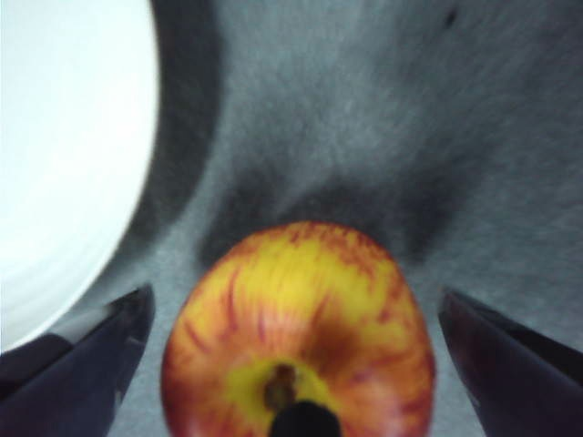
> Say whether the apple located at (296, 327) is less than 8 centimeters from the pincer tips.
Yes
